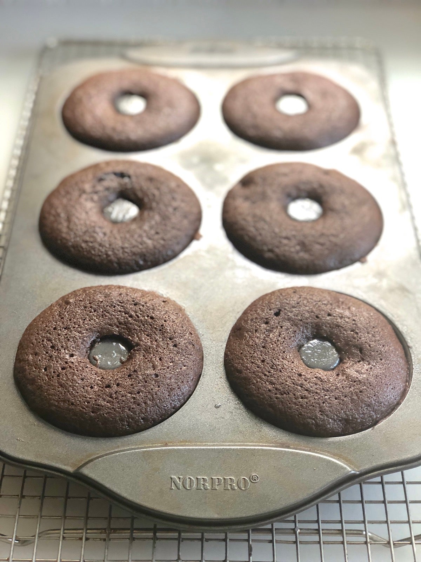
A gripper closing on the chocolate doughnut @ 117,387 needs an opening of about 8.8cm.
Along its longest axis, the embossed brand logo measures 3.8cm.
